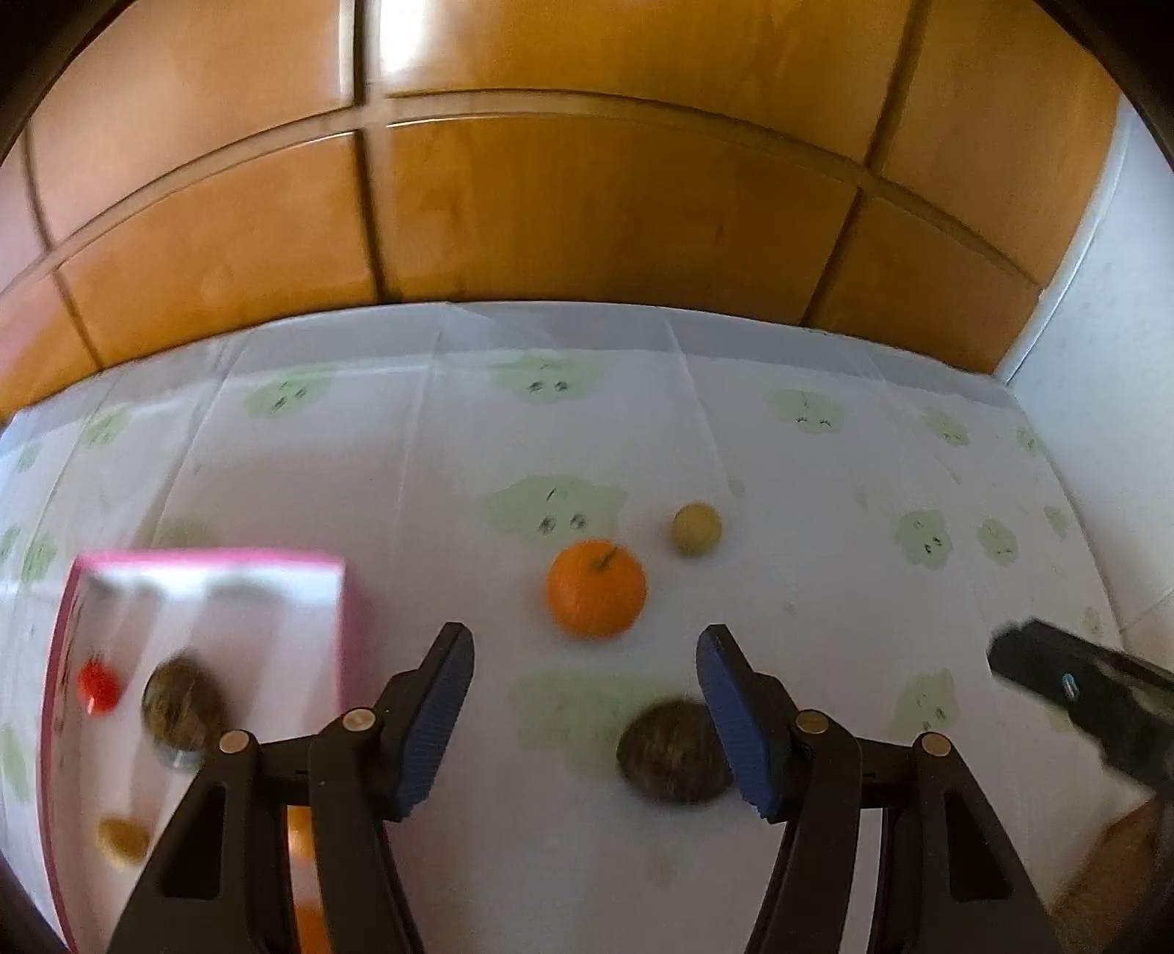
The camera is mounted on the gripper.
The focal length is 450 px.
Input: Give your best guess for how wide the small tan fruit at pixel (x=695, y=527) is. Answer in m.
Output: 0.025 m
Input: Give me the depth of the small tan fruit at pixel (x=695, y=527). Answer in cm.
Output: 19.9 cm
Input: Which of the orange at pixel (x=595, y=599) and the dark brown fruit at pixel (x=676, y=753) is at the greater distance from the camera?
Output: The orange
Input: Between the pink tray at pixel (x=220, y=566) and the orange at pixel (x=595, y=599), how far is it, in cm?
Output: 16.1 cm
